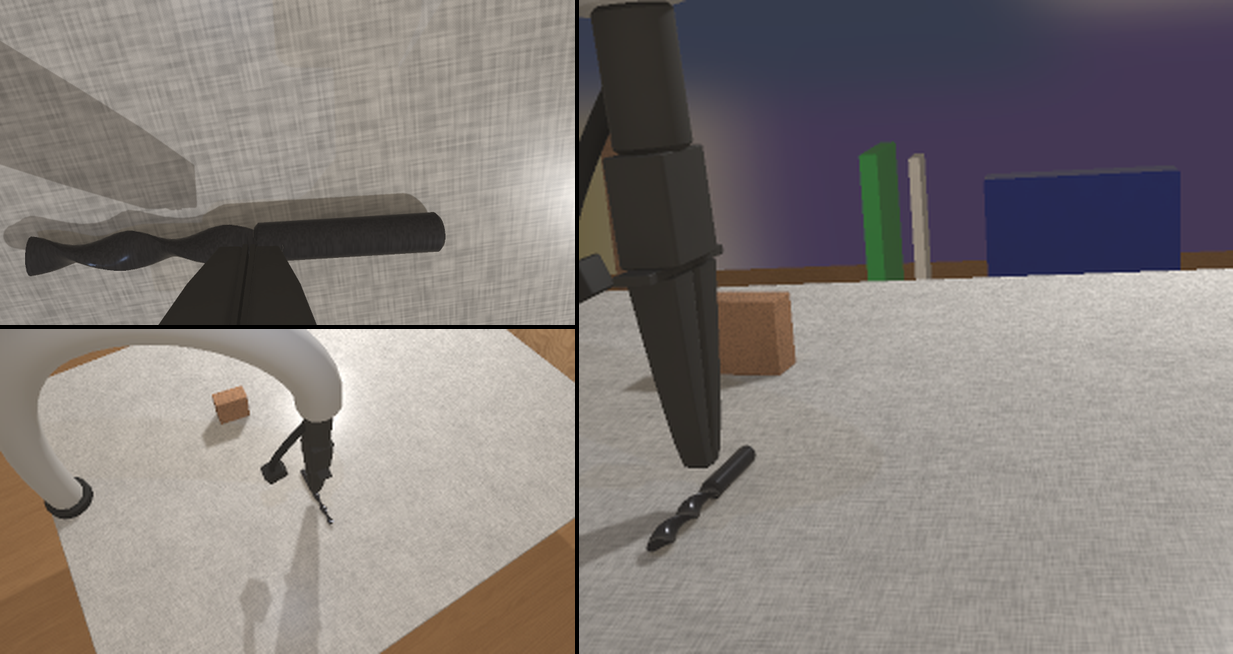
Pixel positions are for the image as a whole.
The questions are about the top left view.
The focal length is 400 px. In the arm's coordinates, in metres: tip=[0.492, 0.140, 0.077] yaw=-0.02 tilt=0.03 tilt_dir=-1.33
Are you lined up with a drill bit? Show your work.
Drill bit: pixel (273, 232)
Going straight down, the gripper lands at: (253, 240)
Offset right in the picture ≈ 0.006 m
Offset up in the picture ≈ 0.002 m
Picture right, in the arm's axes = (cos(yaw), sin(yaw)) = (cos(-0.02), sin(-0.02)) = (1.000, -0.020)
Picture up, in the arm's axes = (-sin(yaw), cos(yaw)) = (0.020, 1.000)
Move = offset right * picture right + offset up * picture up = 0.006 * (1.000, -0.020) + 0.002 * (0.020, 1.000) = (0.006, 0.002) m
Target = tip + move = (0.492, 0.140) + (0.006, 0.002) = (0.498, 0.142) m
Length of the move = sqrt(0.006^2 + 0.002^2) = 0.006 m
Lined up (within 0.02 m)? 0.006 < 0.02, so yes
